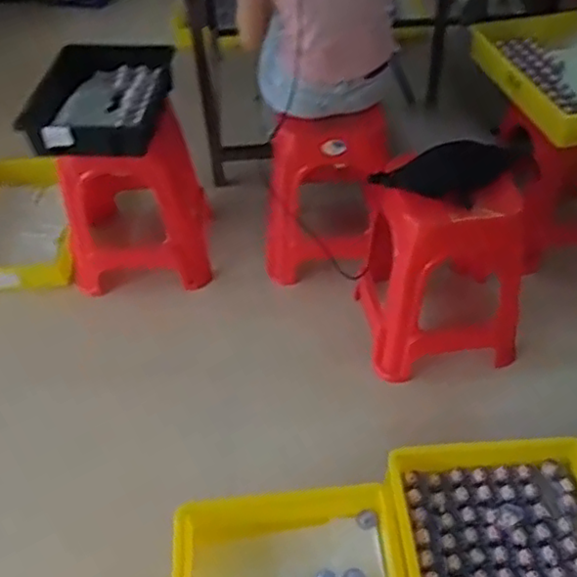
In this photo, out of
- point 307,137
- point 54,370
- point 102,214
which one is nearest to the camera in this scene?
point 307,137

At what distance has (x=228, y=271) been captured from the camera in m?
2.014

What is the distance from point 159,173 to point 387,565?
1.172m

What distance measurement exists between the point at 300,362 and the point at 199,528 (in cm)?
81.4

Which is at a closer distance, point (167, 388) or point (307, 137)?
point (307, 137)

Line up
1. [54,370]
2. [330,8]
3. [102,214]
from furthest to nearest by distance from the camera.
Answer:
[102,214] > [54,370] > [330,8]

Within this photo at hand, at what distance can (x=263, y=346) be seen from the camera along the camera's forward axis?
1.988m

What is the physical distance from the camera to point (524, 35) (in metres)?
2.025

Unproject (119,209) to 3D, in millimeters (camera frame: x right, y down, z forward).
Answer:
(-545, -249, 2203)

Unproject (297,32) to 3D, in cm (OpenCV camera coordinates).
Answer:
(2.6, -58.2, 155.9)

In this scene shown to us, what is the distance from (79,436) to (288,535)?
89.9 cm

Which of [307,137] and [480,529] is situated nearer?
[480,529]

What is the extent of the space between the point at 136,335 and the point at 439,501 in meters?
1.112

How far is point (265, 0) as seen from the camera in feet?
5.188

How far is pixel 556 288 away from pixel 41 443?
1.596m

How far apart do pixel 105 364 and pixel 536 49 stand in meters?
1.601

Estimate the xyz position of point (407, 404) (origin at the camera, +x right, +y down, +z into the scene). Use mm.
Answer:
(356, 348, 1894)

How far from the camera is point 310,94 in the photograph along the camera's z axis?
5.450ft

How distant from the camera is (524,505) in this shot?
4.043ft

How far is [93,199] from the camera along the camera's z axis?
2.181 metres

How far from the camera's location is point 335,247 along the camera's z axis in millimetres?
1847

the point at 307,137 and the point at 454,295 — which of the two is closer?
the point at 307,137

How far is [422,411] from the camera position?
1.887 meters
